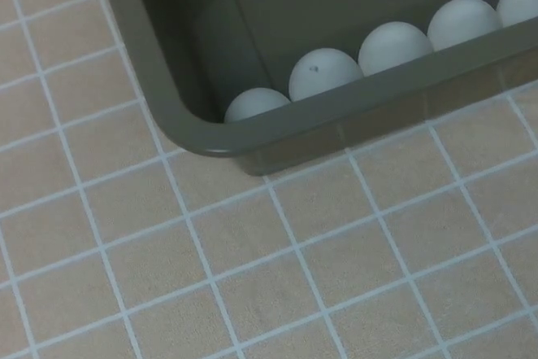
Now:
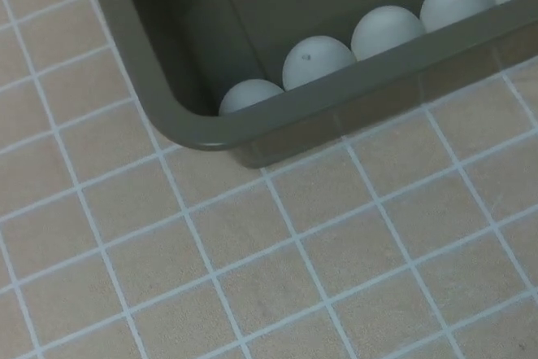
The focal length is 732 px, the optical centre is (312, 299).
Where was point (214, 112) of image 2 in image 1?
[220, 119]
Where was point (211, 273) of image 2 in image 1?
[210, 278]
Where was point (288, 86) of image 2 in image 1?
[294, 97]
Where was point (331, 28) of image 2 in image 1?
[339, 41]
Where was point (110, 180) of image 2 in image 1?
[112, 181]
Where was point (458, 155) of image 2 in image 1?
[460, 173]
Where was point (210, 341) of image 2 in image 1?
[206, 346]
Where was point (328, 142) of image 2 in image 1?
[332, 154]
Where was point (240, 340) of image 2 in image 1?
[237, 346]
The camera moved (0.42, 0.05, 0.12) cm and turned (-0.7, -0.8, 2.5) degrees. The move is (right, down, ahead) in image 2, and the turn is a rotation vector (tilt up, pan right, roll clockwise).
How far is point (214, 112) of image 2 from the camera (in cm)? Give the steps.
In image 1: (220, 119)
Lens distortion: small
With the camera's turn undone = (220, 119) rotated by (0.7, 0.8, -2.5) degrees = (222, 114)
Disparity in x = 222 - 214 = 8 px, too small to triangulate
Depth by eye: about 40.7 cm
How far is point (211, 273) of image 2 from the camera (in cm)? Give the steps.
In image 1: (210, 278)
Lens distortion: small
With the camera's turn undone = (210, 278) rotated by (0.7, 0.8, -2.5) degrees = (219, 273)
Disparity in x = 219 - 211 = 8 px, too small to triangulate
Depth by eye: about 37.9 cm
